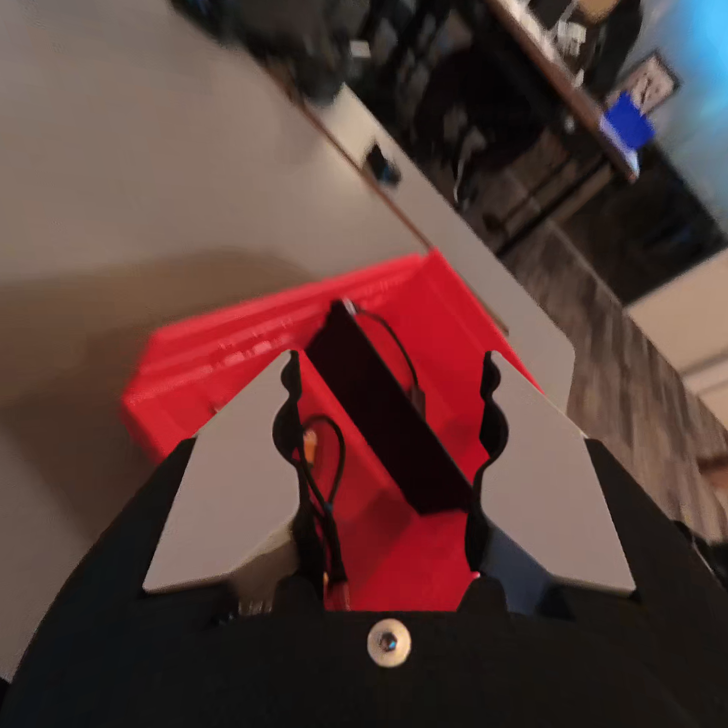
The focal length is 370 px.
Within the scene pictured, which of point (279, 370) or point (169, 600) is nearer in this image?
point (169, 600)

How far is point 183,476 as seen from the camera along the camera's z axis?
83 mm

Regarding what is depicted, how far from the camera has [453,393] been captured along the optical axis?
0.417 metres

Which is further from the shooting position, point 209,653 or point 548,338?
point 548,338

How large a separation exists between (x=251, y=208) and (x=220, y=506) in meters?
0.402

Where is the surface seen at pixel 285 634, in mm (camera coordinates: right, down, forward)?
(-10, 37, 50)

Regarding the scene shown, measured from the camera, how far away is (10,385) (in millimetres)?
237

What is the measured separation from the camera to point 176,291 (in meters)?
0.323

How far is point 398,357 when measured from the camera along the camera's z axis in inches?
16.60

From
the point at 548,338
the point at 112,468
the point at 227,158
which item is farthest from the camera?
the point at 548,338

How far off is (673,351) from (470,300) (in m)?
4.432

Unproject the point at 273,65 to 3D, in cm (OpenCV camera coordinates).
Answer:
(-12.6, -43.1, 57.9)

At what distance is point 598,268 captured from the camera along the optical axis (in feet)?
11.687

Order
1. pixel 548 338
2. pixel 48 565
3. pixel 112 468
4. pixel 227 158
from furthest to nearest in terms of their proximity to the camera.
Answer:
1. pixel 548 338
2. pixel 227 158
3. pixel 112 468
4. pixel 48 565

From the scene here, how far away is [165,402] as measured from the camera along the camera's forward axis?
0.879ft

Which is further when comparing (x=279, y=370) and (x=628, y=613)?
(x=279, y=370)

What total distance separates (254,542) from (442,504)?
26.7cm

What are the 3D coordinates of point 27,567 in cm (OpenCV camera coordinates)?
(-17.1, 10.6, 20.1)

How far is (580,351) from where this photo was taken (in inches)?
99.84

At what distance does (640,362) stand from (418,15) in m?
3.050

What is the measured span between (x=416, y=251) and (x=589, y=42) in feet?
5.828

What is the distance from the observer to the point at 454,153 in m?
2.388
